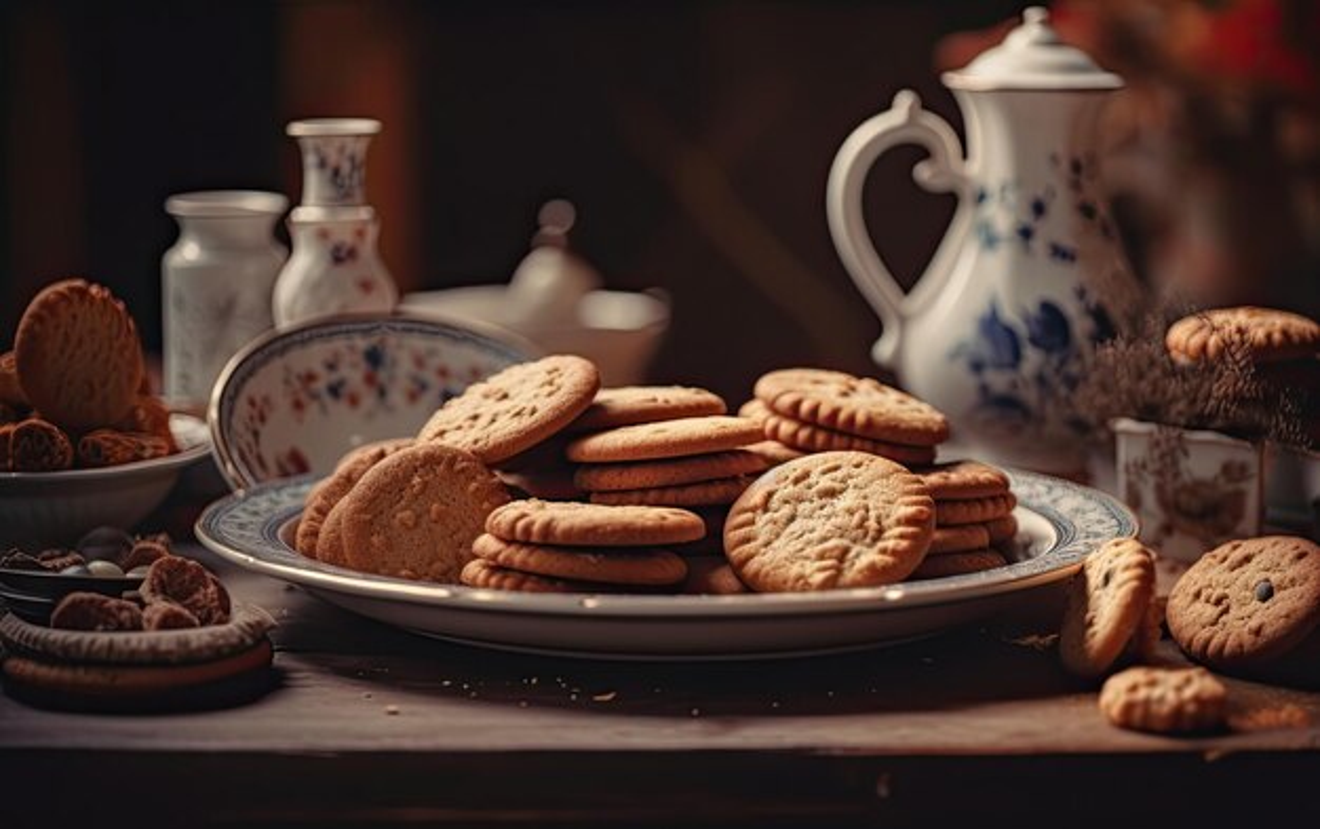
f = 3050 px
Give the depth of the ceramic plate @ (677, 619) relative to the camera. 94 cm
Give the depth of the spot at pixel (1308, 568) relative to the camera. 98 cm
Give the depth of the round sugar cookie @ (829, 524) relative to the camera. 100 cm
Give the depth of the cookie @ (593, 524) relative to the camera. 96 cm
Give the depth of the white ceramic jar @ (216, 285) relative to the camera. 129 cm
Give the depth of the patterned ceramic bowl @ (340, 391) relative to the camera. 127 cm
